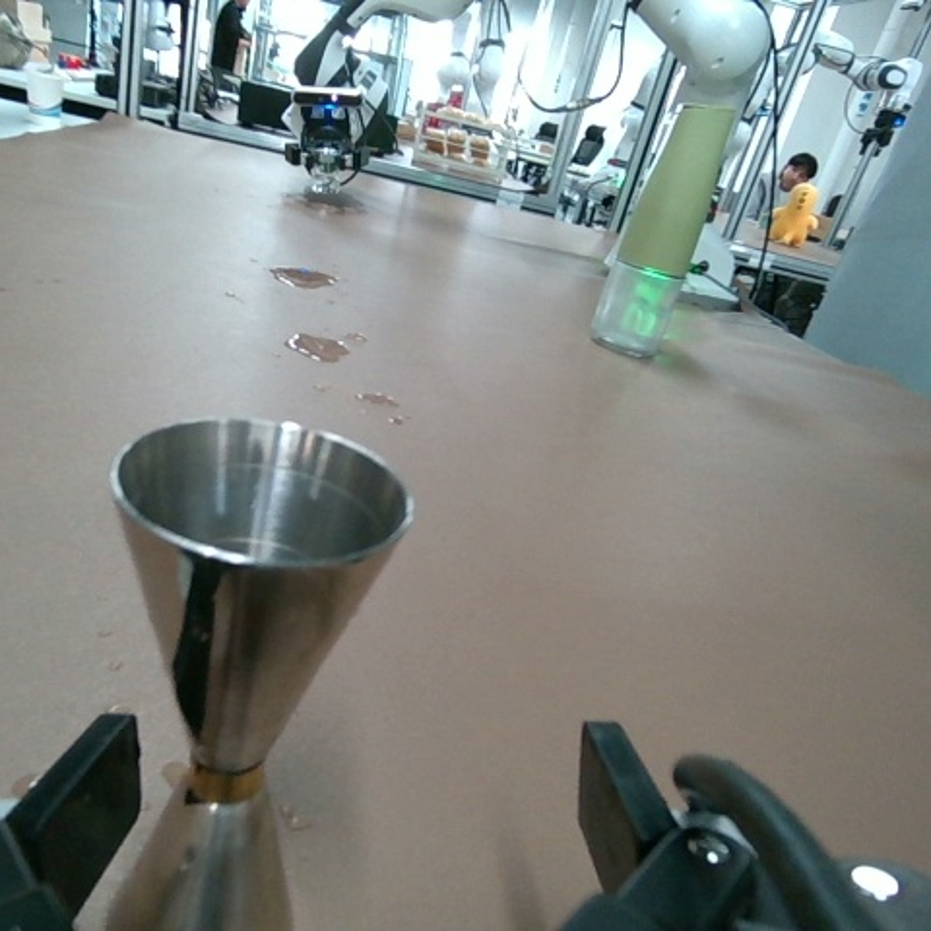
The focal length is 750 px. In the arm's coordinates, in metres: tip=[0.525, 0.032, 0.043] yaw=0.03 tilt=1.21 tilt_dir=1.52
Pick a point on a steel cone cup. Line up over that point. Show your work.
Steel cone cup: at (260, 524)
Where the gripper would land: (327, 896)
Error right in the picture ≈ -0.027 m
Error up in the picture ≈ -0.003 m
Picture right, in the arm's axes = (cos(yaw), sin(yaw)) = (cos(0.03), sin(0.03)) = (1.000, 0.030)
Picture up, in the arm's axes = (-sin(yaw), cos(yaw)) = (-0.030, 1.000)
Move = error right × picture right + error up × picture up = -0.027 × (1.000, 0.030) + (-0.003) × (-0.030, 1.000) = (-0.027, -0.004) m
Target = tip + move = (0.525, 0.032) + (-0.027, -0.004) = (0.498, 0.028) m
Distance to move = √((-0.027)² + (-0.004)²) = 0.027 m
Lined up to begin with (within 0.02 m)? 0.027 ≥ 0.02, so no
